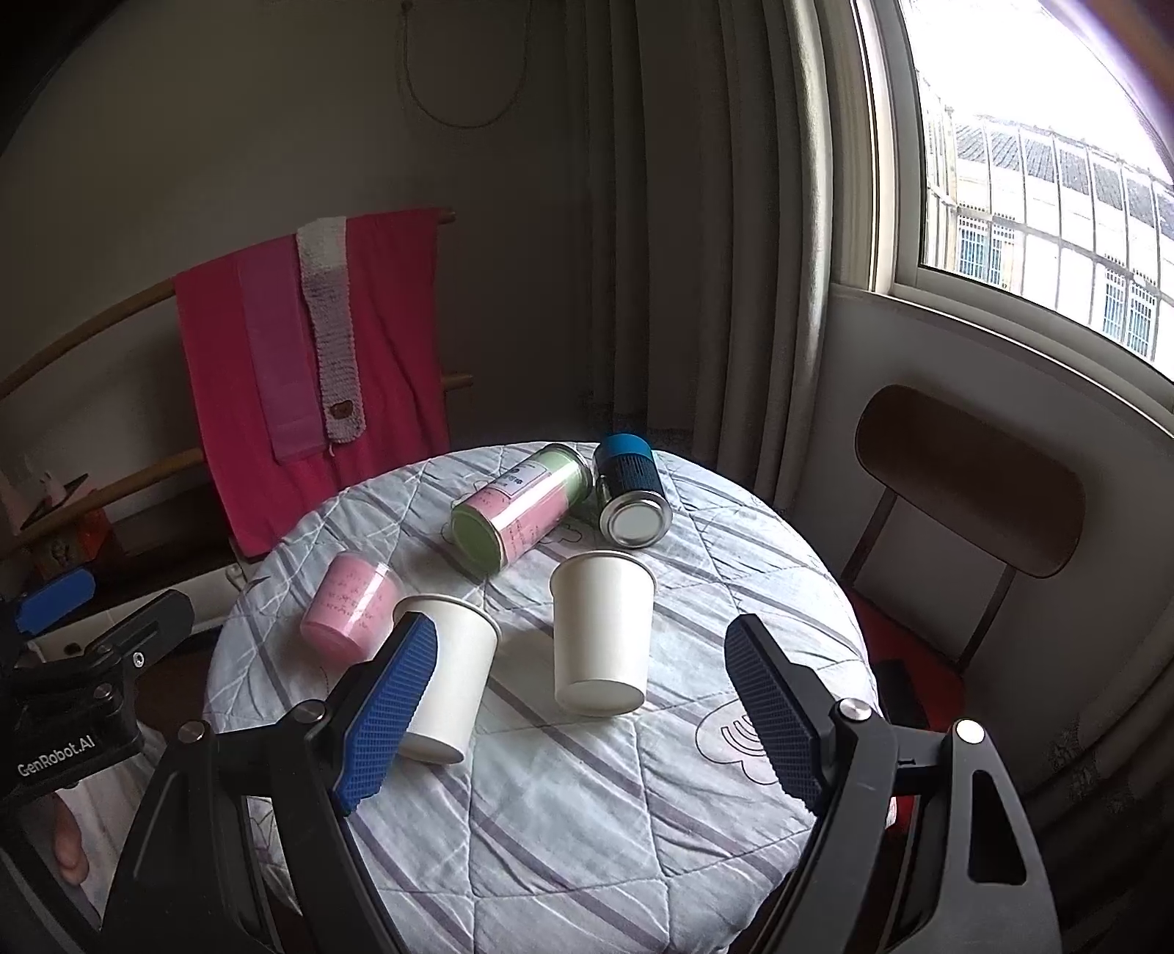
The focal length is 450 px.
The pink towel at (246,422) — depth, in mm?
The distance from the camera to the pink towel at (246,422) is 894 millimetres.
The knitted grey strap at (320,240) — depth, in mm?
The distance from the camera to the knitted grey strap at (320,240) is 815 millimetres.
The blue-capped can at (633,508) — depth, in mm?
The distance from the camera to the blue-capped can at (633,508) is 379 millimetres.
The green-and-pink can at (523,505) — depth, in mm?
The distance from the camera to the green-and-pink can at (523,505) is 373 millimetres.
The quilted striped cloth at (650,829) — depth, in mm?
The distance from the camera to the quilted striped cloth at (650,829) is 192 millimetres.
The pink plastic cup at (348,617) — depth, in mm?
The distance from the camera to the pink plastic cup at (348,617) is 272 millimetres.
